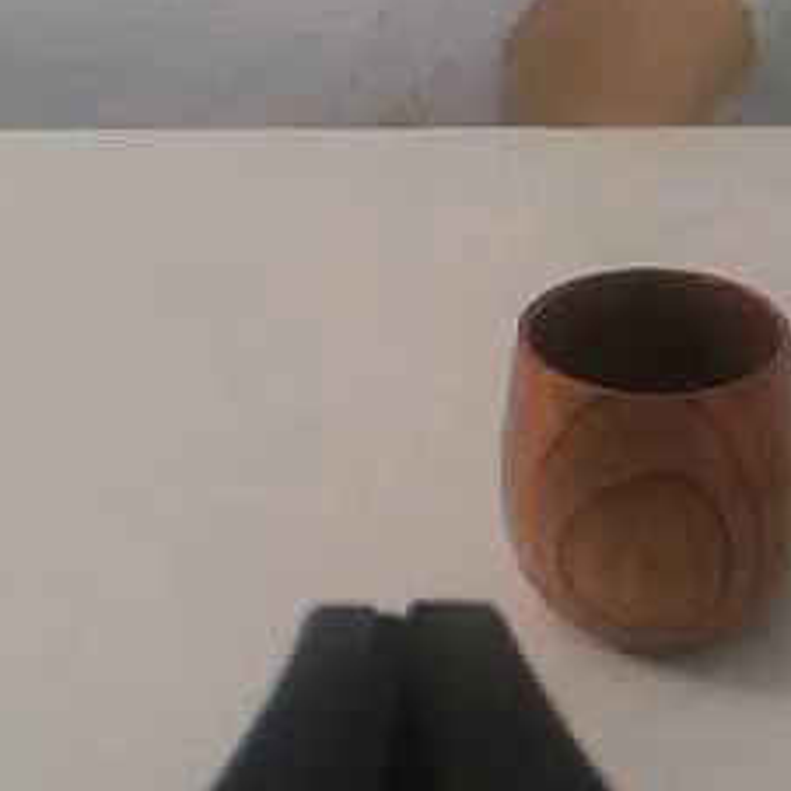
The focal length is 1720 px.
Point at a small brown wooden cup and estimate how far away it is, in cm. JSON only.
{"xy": [652, 439], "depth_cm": 39.5}
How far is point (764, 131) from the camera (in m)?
0.752
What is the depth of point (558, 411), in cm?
40.5
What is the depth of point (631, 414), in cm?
39.4
